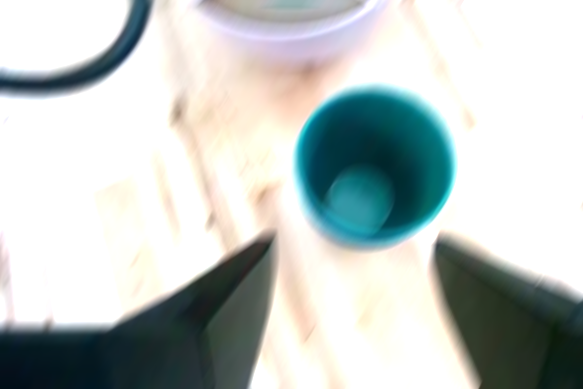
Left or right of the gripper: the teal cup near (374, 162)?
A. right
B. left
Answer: A
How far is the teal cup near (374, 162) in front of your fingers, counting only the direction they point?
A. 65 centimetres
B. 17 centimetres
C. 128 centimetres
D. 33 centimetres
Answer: B
